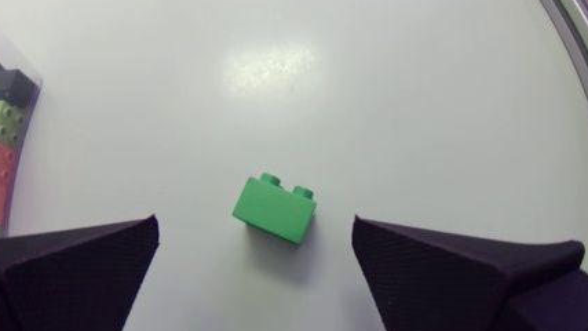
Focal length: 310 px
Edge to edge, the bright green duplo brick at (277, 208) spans 0.8 inches.
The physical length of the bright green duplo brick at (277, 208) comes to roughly 1.3 inches.
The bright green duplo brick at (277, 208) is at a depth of 5.1 inches.
